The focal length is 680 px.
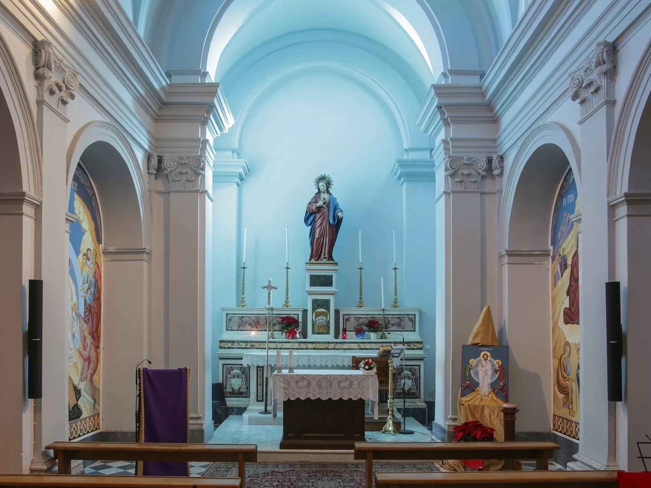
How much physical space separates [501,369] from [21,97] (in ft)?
20.3

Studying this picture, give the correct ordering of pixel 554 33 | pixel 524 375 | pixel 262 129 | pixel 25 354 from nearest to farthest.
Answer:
pixel 25 354 < pixel 554 33 < pixel 524 375 < pixel 262 129

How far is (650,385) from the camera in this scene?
17.8 feet

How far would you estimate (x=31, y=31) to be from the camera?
18.6 ft

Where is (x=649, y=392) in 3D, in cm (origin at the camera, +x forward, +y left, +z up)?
(543, -260, -119)

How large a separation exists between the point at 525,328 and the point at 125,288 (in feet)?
17.5

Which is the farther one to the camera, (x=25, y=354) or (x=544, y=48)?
(x=544, y=48)

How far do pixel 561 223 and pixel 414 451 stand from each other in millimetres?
4409

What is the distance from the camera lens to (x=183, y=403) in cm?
656

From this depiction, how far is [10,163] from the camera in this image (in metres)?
5.53

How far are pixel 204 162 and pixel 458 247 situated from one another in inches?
150

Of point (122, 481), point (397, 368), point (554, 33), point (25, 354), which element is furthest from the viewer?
point (397, 368)

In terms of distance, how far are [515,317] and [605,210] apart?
337cm

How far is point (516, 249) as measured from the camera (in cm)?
907

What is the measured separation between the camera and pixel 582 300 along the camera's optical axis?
21.1 ft

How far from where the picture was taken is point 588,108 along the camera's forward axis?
6.22 m

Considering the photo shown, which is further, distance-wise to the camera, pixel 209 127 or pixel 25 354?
pixel 209 127

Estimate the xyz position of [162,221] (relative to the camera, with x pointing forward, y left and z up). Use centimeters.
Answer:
(955, 230, 32)

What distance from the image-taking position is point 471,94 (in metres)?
9.59

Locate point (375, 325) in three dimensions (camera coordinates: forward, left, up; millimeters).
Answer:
(11977, -882, -1446)

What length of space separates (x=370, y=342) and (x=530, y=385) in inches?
131

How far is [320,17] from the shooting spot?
12.8 metres

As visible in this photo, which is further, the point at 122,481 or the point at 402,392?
the point at 402,392
